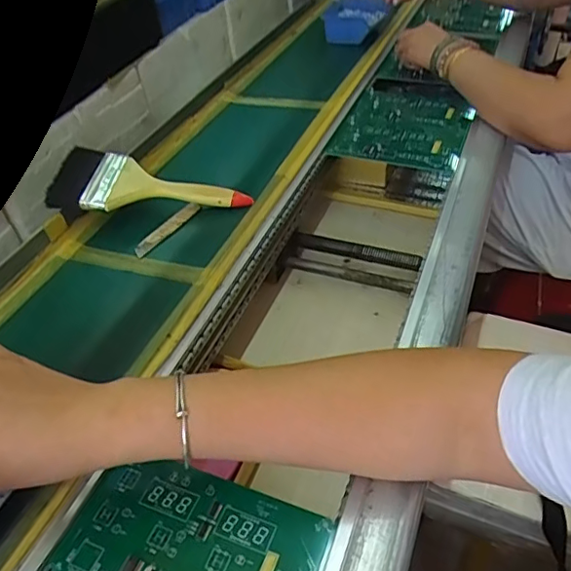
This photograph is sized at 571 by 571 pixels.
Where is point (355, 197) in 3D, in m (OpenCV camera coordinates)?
(0.114, -0.145, 0.900)

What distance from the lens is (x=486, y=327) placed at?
0.79 meters

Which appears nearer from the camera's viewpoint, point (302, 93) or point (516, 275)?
point (516, 275)

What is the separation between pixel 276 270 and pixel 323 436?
1.346 ft

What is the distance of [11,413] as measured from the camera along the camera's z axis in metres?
0.32

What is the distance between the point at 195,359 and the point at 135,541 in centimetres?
17.2

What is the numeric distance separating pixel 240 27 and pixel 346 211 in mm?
742

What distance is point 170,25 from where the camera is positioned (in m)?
1.03

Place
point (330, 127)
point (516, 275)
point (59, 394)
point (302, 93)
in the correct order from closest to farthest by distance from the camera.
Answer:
point (59, 394), point (330, 127), point (516, 275), point (302, 93)

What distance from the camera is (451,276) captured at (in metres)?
0.54

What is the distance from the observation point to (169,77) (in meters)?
1.01

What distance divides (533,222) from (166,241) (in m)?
0.72

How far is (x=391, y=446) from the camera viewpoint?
34.9 centimetres

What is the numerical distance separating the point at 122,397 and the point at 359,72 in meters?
0.73

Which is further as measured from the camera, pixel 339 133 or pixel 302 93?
pixel 302 93

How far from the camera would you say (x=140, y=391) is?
0.35m

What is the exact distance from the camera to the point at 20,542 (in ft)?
1.21

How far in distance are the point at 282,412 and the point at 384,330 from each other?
340 millimetres

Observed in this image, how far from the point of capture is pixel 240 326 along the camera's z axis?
69.8 centimetres

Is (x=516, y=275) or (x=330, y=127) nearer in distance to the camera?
(x=330, y=127)

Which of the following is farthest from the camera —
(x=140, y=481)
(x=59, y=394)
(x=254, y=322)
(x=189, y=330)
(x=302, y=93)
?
(x=302, y=93)

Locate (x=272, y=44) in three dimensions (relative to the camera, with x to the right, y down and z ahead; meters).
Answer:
(-0.028, -0.506, 1.149)

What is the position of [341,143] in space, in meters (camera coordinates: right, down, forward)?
(0.084, -0.213, 0.822)
